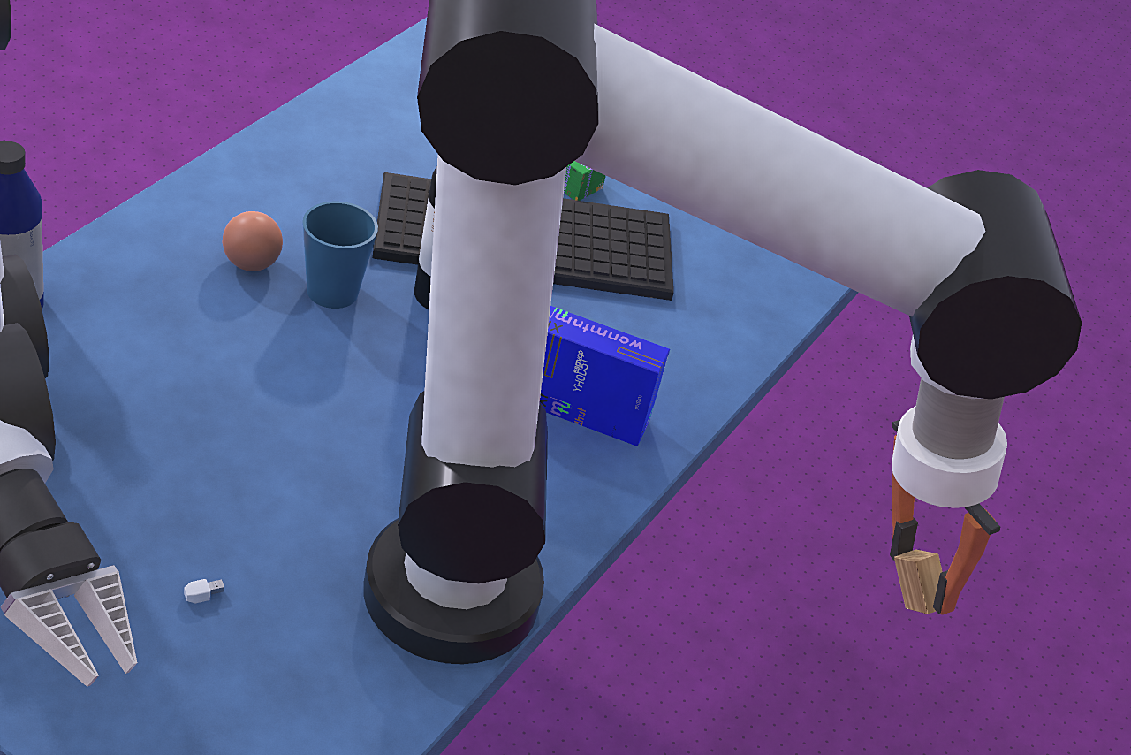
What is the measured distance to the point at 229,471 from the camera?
1519 mm

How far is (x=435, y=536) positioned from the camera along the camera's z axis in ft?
4.35

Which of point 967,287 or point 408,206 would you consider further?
point 408,206

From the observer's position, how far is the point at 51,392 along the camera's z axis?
1550 mm

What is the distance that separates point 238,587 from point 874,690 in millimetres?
1128

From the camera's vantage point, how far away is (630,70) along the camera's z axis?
3.627 feet

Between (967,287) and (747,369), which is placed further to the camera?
(747,369)

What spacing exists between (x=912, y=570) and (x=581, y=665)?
89.1 centimetres

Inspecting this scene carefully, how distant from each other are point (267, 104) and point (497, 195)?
1975mm

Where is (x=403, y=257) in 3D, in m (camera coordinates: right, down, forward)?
(-0.159, -0.118, 1.758)

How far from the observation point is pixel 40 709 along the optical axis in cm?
131.2

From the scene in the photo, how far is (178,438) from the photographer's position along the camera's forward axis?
1.54 m

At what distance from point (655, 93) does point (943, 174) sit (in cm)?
222.8

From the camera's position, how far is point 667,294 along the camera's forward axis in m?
1.79

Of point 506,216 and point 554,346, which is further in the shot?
point 554,346

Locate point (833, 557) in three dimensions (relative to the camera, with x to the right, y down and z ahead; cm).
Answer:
(37.1, 24.9, 247.6)

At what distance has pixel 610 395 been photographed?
1603 millimetres
